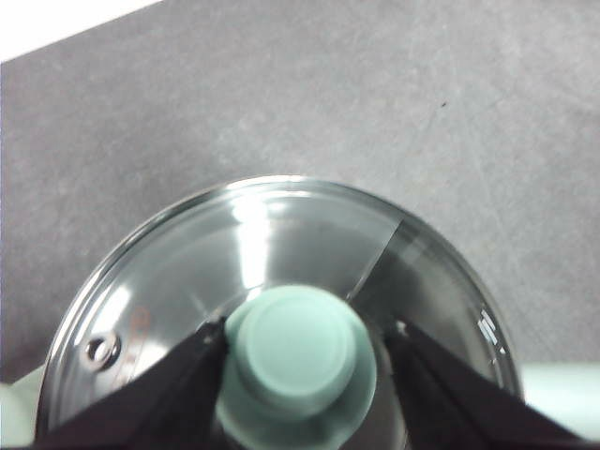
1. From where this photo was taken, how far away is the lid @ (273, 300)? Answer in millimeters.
113 millimeters
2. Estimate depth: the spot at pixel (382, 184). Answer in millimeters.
361 millimeters
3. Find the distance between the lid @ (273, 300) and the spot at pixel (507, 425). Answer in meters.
0.061 meters
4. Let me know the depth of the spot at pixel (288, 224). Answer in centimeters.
18.2 centimeters
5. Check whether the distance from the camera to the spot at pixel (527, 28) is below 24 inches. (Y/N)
Y
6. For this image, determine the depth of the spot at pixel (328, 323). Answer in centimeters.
11.0 centimeters
